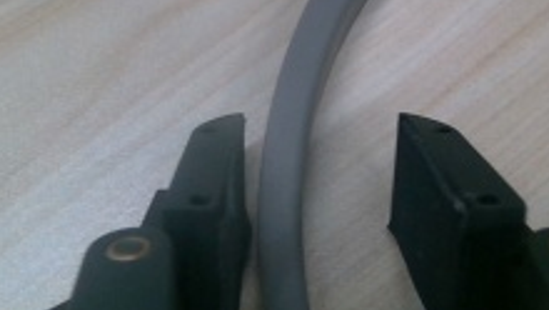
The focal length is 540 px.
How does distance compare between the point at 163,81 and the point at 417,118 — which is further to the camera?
the point at 163,81

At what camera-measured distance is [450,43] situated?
123 millimetres

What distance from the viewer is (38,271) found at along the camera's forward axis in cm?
10.9

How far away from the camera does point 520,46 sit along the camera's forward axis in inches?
4.86

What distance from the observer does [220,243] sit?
0.07 meters

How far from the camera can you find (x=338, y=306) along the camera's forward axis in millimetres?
108

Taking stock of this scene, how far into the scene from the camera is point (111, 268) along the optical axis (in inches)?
2.55

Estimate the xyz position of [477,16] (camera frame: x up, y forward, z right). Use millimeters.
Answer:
(32, 125, 47)

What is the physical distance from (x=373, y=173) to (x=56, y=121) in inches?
2.72

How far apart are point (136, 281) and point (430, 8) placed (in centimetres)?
9.5

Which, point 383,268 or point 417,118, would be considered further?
point 383,268

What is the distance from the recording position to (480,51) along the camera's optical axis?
12.3cm

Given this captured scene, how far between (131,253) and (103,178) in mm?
50

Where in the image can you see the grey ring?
(290,128)

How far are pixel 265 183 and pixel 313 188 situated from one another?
26mm

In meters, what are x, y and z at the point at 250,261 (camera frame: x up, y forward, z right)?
(-0.019, 0.096, -0.004)

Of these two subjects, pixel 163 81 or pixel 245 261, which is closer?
pixel 245 261

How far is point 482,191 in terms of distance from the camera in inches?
2.83
